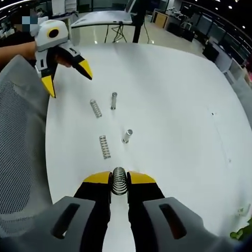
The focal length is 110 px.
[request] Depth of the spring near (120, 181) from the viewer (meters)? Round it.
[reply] 0.11
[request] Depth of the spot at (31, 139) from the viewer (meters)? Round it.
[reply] 0.21
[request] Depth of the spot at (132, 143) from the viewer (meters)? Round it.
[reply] 0.26
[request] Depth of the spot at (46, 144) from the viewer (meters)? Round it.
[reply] 0.23
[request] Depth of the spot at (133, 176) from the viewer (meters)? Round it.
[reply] 0.10
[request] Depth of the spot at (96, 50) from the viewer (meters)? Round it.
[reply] 0.42
